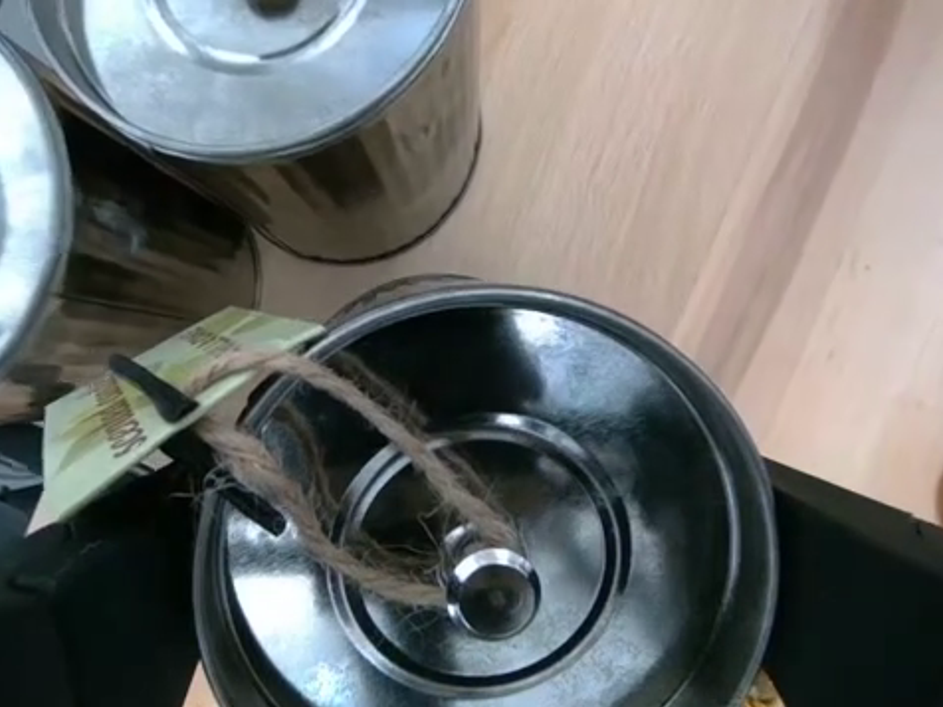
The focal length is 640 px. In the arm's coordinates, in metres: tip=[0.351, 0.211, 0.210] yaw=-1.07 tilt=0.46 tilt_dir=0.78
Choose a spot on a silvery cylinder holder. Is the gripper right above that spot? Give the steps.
Silvery cylinder holder: pixel (480, 504)
Going straight down, the gripper lands at: (472, 474)
Offset right in the picture ≈ 0.003 m
Offset up in the picture ≈ -0.001 m
Picture right, in the arm's axes = (cos(yaw), sin(yaw)) = (cos(-1.07), sin(-1.07)) = (0.480, -0.877)
Picture up, in the arm's axes = (-sin(yaw), cos(yaw)) = (0.877, 0.480)
Move = offset right × picture right + offset up × picture up = 0.003 × (0.480, -0.877) + (-0.001) × (0.877, 0.480) = (0.001, -0.003) m
Target = tip + move = (0.351, 0.211) + (0.001, -0.003) = (0.352, 0.208) m
Distance to move = √(0.001² + (-0.003)²) = 0.003 m
Lined up (within 0.02 m)? 0.003 < 0.02, so yes
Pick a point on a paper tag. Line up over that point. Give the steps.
Paper tag: pixel (131, 428)
Going straight down, the gripper lands at: (472, 474)
Offset right in the picture ≈ -0.040 m
Offset up in the picture ≈ 0.008 m
Picture right, in the arm's axes = (cos(yaw), sin(yaw)) = (cos(-1.07), sin(-1.07)) = (0.480, -0.877)
Picture up, in the arm's axes = (-sin(yaw), cos(yaw)) = (0.877, 0.480)
Move = offset right × picture right + offset up × picture up = -0.040 × (0.480, -0.877) + 0.008 × (0.877, 0.480) = (-0.012, 0.039) m
Target = tip + move = (0.351, 0.211) + (-0.012, 0.039) = (0.339, 0.250) m
Distance to move = √((-0.012)² + 0.039²) = 0.041 m
Lined up before moving (within 0.02 m)? 0.041 ≥ 0.02, so no
